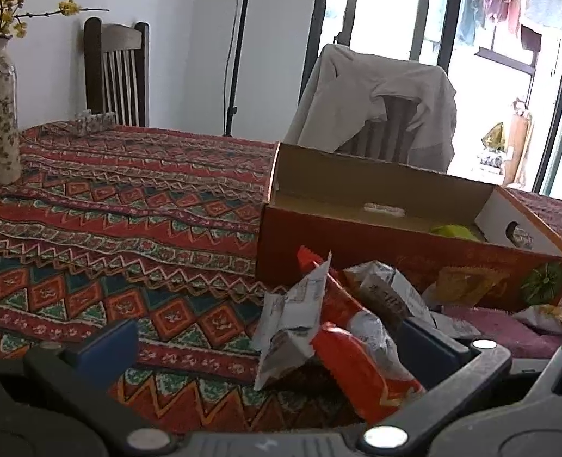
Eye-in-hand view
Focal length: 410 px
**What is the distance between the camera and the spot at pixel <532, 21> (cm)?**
245.6

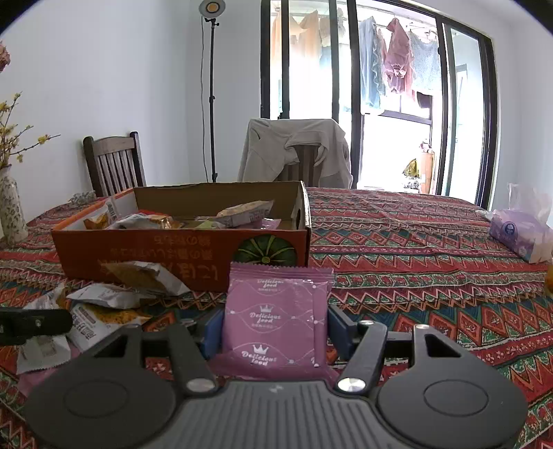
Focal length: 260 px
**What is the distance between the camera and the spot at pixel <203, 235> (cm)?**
22.2

